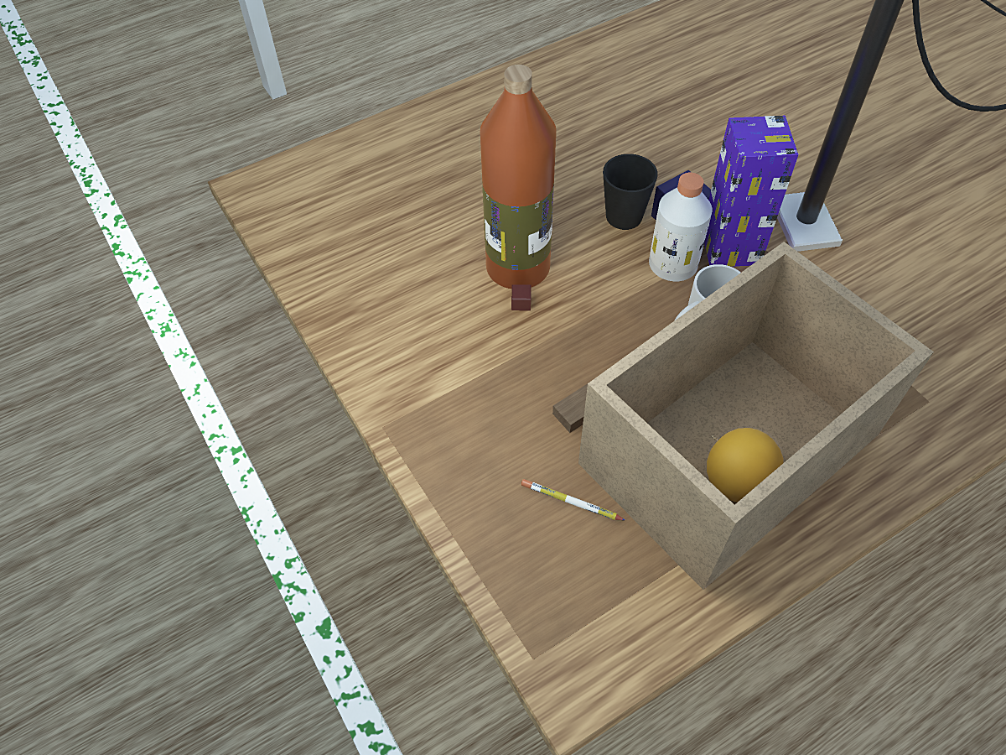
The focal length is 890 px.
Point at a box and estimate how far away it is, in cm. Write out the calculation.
Location: (749, 188)
Opposite edges: (712, 182), (782, 199)
Size in pixels = sqrt((782 - 712)^2 + (199 - 182)^2) = 72 px
True size ≈ 9.2 cm
Distance from the camera = focal length * true size / size in pixels = 890 * 9.2 / 72 = 113.7 cm
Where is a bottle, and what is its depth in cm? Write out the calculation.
Location: (681, 230)
Opposite edges: (656, 221), (706, 232)
Size in pixels = sqrt((706 - 656)^2 + (232 - 221)^2) = 51 px
True size ≈ 6.4 cm
Distance from the camera = focal length * true size / size in pixels = 890 * 6.4 / 51 = 111.7 cm
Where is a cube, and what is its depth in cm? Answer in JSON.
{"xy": [521, 297], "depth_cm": 115.0}
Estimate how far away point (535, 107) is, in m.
0.98
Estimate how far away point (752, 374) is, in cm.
110.4
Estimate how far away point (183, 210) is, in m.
2.19
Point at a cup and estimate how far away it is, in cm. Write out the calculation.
Location: (628, 177)
Opposite edges: (630, 153), (630, 228)
Size in pixels = 228 - 153 = 75 px
True size ≈ 10.1 cm
Distance from the camera = focal length * true size / size in pixels = 890 * 10.1 / 75 = 119.9 cm
